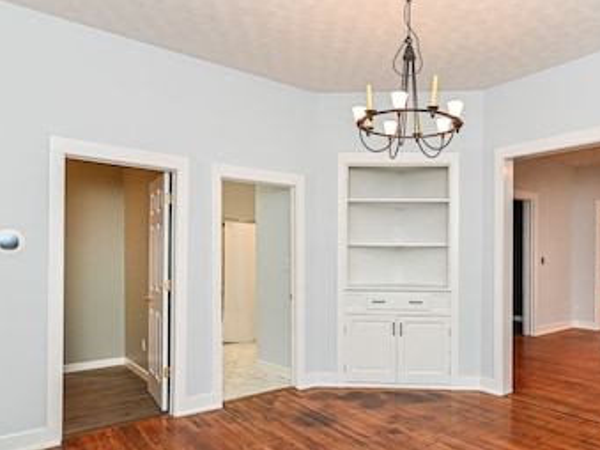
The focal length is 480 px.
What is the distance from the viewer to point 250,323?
7.37m

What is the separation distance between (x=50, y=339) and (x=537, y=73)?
172 inches

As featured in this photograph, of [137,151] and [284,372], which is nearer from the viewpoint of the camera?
[137,151]

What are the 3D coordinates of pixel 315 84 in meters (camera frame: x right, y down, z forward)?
(0.20, -1.33, 4.74)

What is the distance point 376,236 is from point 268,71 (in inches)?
77.4

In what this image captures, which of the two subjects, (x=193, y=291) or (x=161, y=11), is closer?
(x=161, y=11)

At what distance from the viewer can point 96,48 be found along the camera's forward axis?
3997 millimetres

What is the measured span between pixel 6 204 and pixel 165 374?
1.70m

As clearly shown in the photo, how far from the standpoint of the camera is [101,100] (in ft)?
13.1

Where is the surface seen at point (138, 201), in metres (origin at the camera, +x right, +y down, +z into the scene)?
(-1.75, -0.24, 5.94)

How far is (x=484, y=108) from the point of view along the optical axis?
4508mm

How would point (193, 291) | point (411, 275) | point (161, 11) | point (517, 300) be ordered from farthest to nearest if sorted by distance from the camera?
point (517, 300), point (411, 275), point (193, 291), point (161, 11)

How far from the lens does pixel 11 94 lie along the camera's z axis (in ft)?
12.1

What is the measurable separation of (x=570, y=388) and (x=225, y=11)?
447 centimetres

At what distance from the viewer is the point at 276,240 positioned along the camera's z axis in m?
5.41

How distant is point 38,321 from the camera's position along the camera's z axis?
3.65 metres

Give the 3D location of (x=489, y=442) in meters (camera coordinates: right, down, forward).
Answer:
(1.36, 1.57, 3.14)

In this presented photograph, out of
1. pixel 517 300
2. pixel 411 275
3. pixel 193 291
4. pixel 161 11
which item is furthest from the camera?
pixel 517 300

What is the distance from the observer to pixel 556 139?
3.79 metres

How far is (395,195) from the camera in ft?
17.1

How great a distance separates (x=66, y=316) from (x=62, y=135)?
9.30 feet

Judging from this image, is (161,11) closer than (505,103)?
Yes

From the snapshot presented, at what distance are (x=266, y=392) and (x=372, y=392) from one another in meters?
1.02
